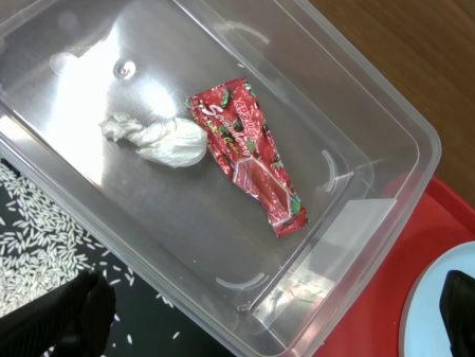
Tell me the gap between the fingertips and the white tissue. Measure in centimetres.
17.6 centimetres

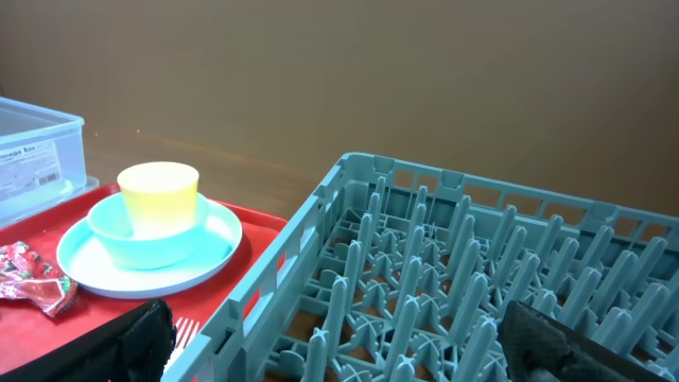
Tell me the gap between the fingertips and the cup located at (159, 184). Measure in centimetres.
33.1 centimetres

